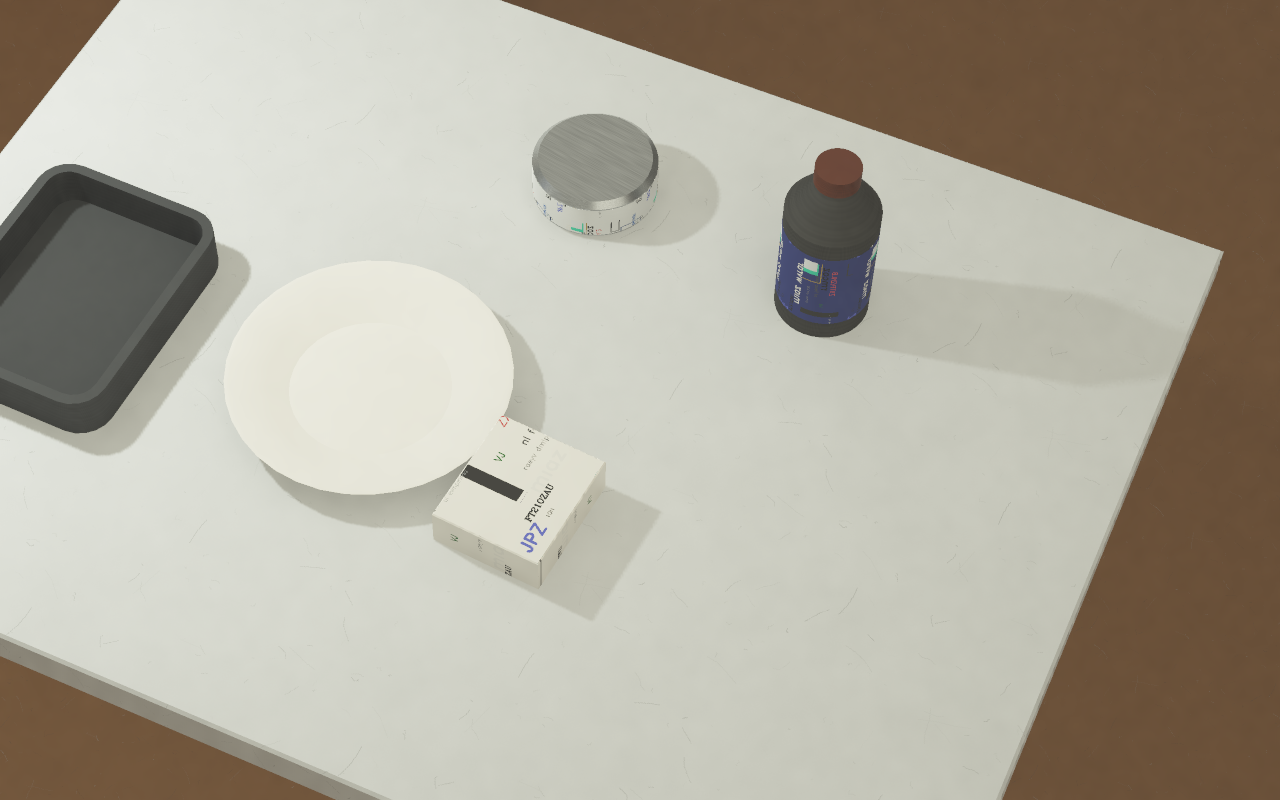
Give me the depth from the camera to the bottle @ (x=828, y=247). 1.64 meters
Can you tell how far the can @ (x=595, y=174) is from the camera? 1.74 meters
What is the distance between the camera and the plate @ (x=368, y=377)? 1.68 meters
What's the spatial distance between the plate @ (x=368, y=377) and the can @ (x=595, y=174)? 0.21 meters
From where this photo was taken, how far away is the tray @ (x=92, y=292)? 1.72 meters
